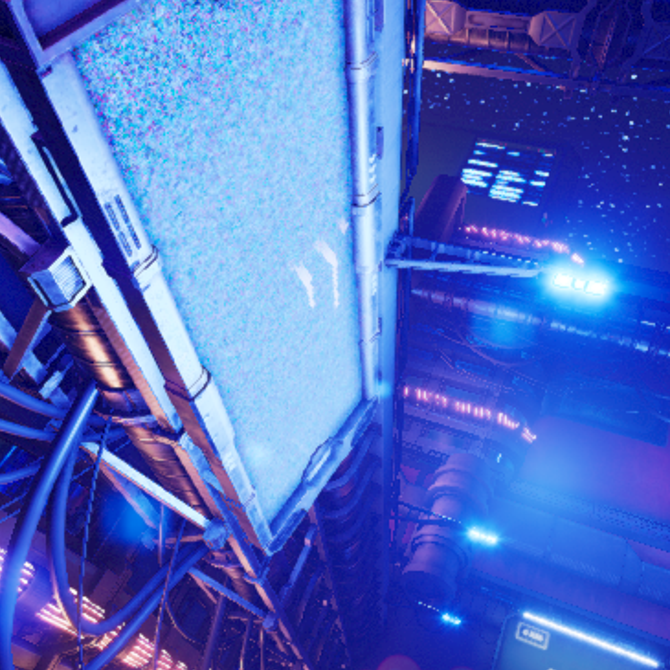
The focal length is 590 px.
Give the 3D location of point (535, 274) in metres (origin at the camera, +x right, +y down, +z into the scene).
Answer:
(3.01, -0.84, 9.12)

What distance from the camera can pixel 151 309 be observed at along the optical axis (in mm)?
4152

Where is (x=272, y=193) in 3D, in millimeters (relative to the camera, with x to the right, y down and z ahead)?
(-532, -1148, 5175)

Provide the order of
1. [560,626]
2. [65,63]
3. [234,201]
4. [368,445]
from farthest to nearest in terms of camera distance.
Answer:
[560,626] → [368,445] → [234,201] → [65,63]

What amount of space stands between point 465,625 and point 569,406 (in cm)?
2587

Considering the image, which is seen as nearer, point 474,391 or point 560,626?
point 560,626

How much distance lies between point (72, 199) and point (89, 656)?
1303cm

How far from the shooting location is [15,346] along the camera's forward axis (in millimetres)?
5640

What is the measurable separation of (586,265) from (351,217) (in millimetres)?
59082

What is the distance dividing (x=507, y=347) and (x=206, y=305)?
150 ft

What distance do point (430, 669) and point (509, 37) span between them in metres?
26.1

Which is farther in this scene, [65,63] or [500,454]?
[500,454]

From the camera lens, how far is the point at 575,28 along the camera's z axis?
14.3 m

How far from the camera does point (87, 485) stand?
12884 millimetres

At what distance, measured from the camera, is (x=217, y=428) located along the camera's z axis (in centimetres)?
539

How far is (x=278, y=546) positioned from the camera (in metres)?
8.11

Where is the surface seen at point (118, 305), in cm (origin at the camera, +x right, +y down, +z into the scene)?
(-181, -21, 495)

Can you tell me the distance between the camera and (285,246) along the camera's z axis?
565 cm

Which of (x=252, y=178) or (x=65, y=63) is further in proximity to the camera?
(x=252, y=178)

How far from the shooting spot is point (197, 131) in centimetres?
418

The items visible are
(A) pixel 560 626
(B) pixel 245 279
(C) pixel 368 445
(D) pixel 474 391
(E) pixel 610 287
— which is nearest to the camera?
(B) pixel 245 279

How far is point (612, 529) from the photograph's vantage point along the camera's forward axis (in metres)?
32.9

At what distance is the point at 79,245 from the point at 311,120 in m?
2.20
